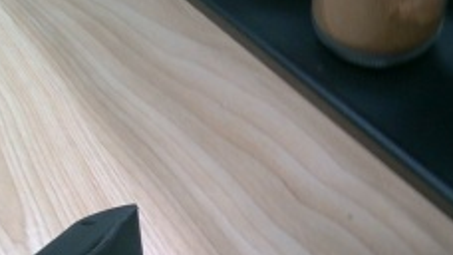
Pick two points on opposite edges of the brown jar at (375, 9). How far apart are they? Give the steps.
Real size ~ 6.3 cm
Opposite edges: (312, 9), (444, 9)
Apparent size = 444 - 312 = 132 px
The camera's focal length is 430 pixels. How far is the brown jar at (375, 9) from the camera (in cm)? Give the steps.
Distance = focal length * real size / apparent size = 430 * 6.3 / 132 = 20.5 cm
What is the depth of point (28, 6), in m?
0.279
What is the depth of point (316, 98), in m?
0.218
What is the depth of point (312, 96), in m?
0.221
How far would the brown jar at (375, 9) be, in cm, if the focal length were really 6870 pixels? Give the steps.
Distance = focal length * real size / apparent size = 6870 * 6.3 / 132 = 327.9 cm
